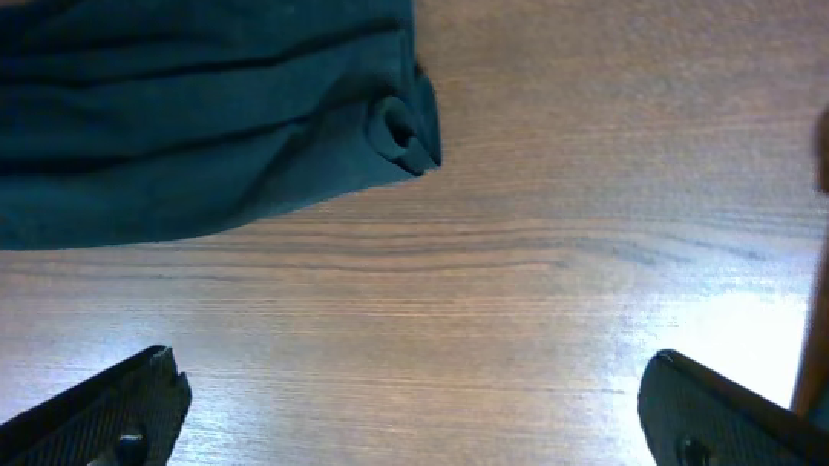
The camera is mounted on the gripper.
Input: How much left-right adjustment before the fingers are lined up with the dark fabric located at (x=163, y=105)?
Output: 15.2 cm to the left to line up with the dark fabric located at (x=163, y=105).
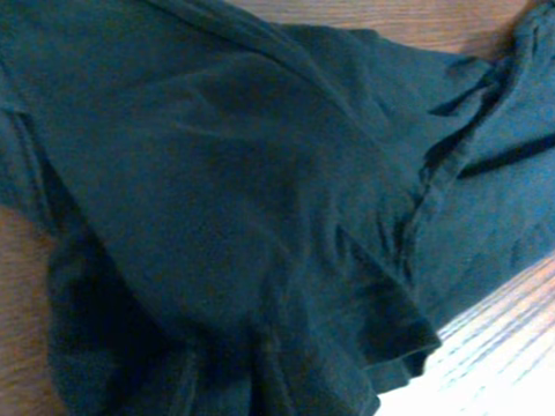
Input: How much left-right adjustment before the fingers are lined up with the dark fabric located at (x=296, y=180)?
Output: 2.4 cm to the right to line up with the dark fabric located at (x=296, y=180).
